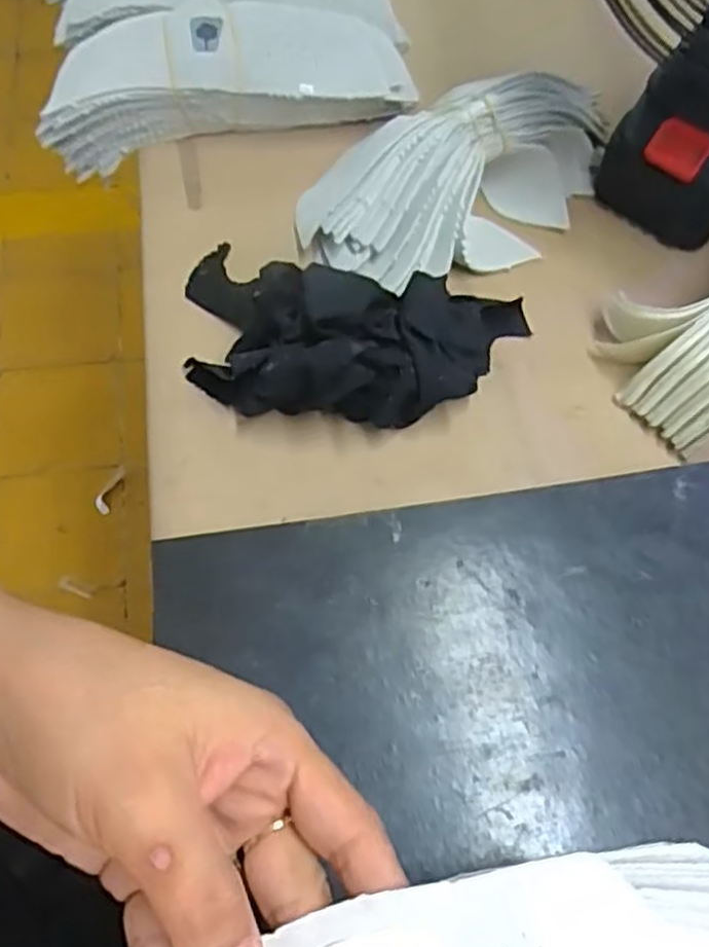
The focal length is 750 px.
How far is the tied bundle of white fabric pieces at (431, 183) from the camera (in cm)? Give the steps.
Opposite edges: (296, 212), (604, 135)
Real size: about 17.6 cm
Apparent size = sqrt((604 - 296)^2 + (212 - 135)^2) = 317 px
Depth = focal length * real size / apparent size = 750 * 17.6 / 317 = 41.6 cm
